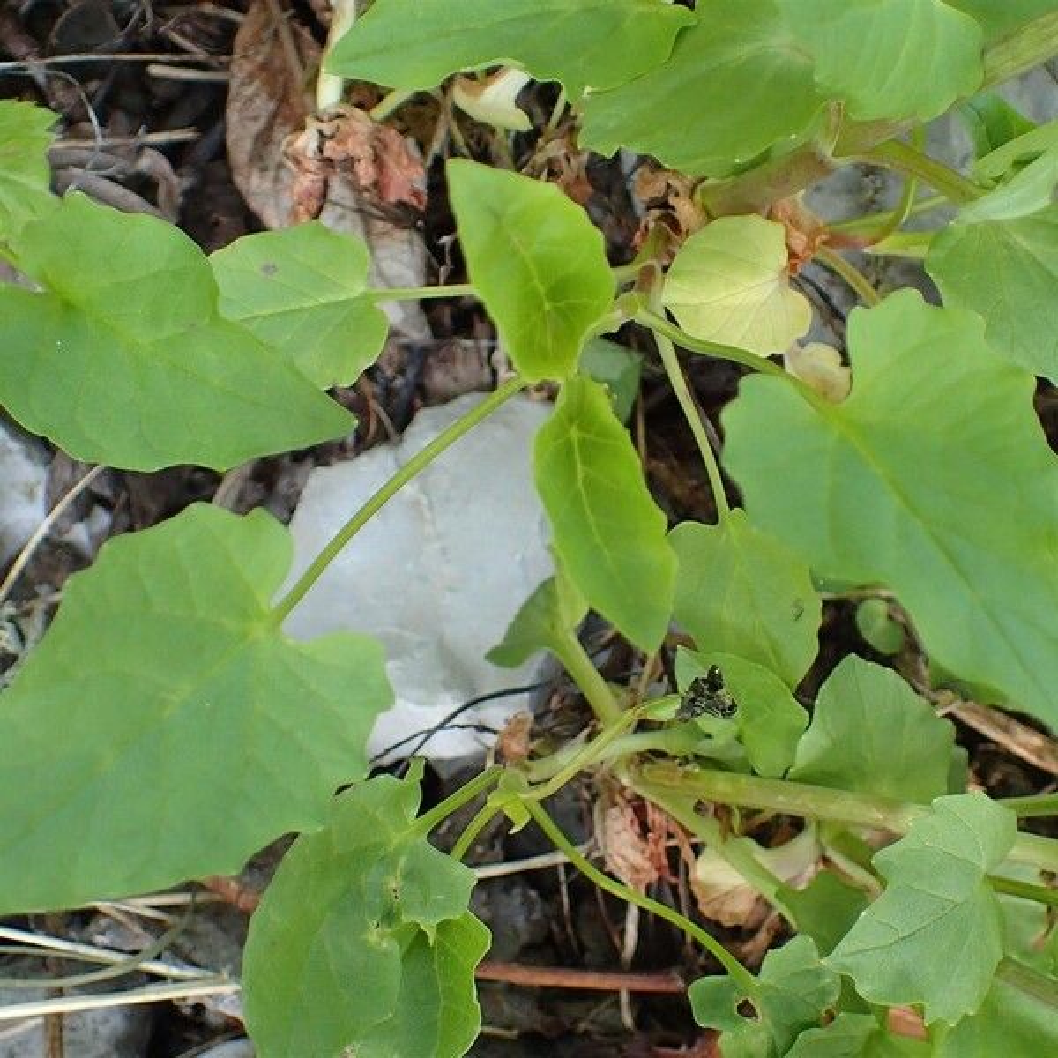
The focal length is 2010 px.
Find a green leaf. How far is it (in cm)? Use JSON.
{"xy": [605, 515], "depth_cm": 29.4}
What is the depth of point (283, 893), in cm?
32.1
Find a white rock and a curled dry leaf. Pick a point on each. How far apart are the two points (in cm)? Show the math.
White rock: pixel (434, 566), depth ≈ 40.9 cm
Curled dry leaf: pixel (739, 893), depth ≈ 38.9 cm
Gap across the image ≈ 8.7 cm
Depth gap = 40.9 - 38.9 = 2.0 cm
Distance = sqrt(gap across the image^2 + depth gap^2) = sqrt(8.7^2 + 2.0^2) = 8.9 cm
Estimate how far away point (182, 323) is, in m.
0.306
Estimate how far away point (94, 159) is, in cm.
41.2
